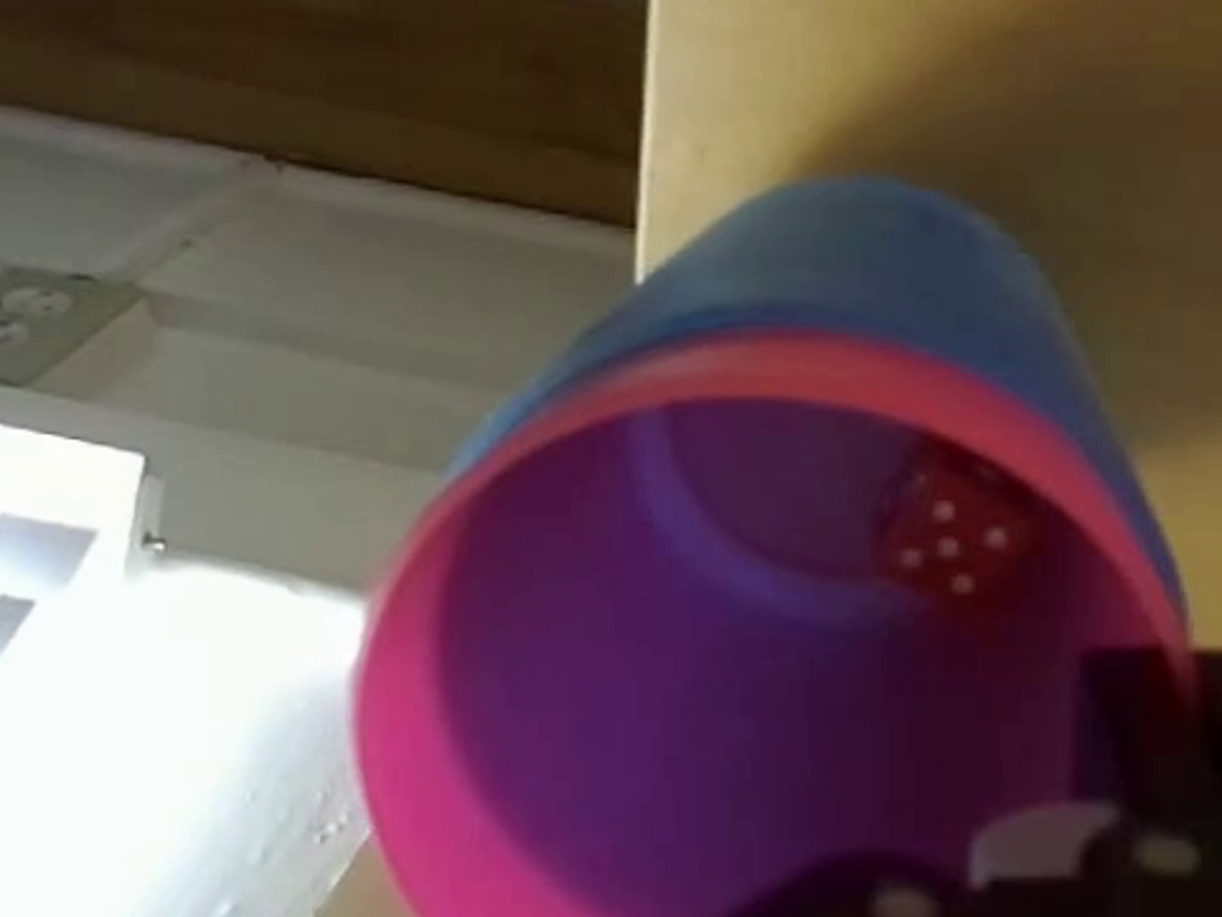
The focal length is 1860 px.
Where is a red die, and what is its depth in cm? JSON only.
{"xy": [969, 516], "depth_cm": 24.0}
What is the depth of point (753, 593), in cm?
24.9
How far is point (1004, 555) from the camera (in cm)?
24.1
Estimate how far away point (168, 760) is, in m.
0.590
